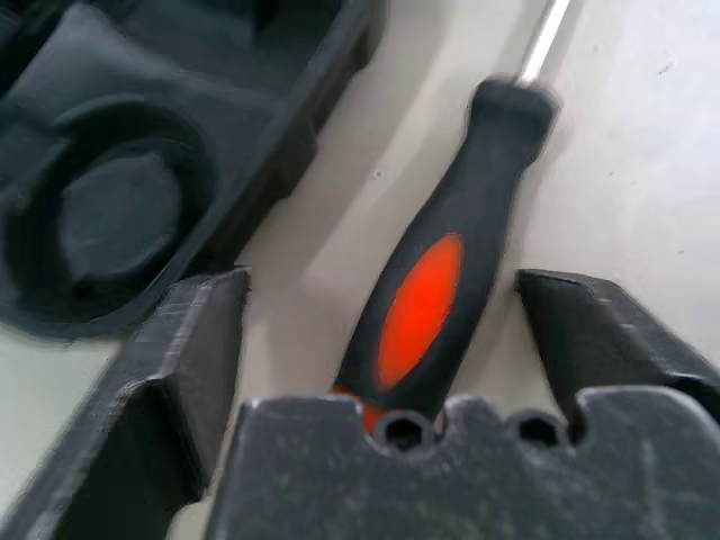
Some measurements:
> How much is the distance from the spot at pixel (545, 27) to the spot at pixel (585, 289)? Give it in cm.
About 8.8 cm
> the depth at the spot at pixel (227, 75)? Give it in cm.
About 12.4 cm
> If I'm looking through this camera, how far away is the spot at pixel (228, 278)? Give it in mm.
About 90 mm
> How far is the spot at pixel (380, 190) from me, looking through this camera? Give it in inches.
About 4.6 in
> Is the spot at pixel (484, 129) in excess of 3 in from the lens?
Yes
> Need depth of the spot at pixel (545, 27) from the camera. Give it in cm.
About 12.5 cm
